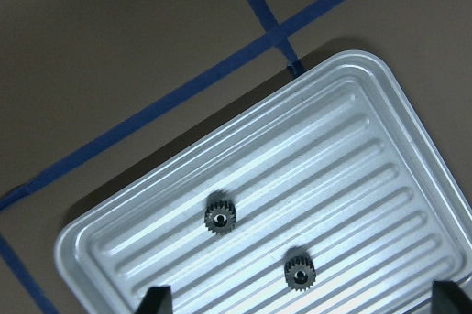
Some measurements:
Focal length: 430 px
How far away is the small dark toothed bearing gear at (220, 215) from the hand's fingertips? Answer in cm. 13.6
